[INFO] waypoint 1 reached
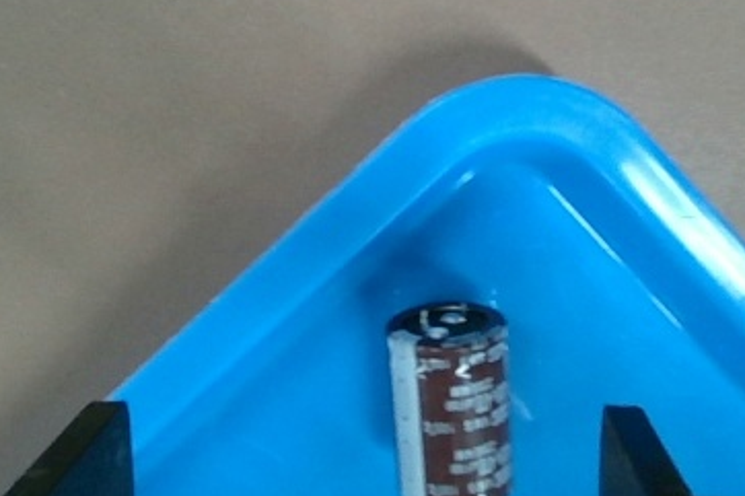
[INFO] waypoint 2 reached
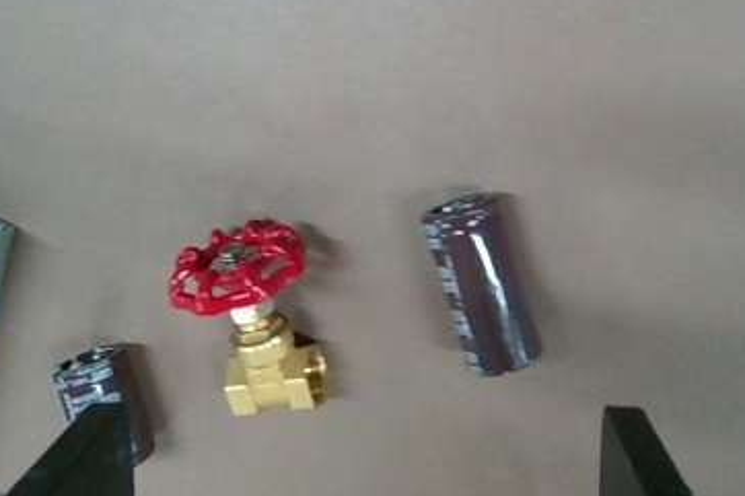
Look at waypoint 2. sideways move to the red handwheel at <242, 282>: 5.1 cm to the left.
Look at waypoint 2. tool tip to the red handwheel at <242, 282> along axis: 11.5 cm.
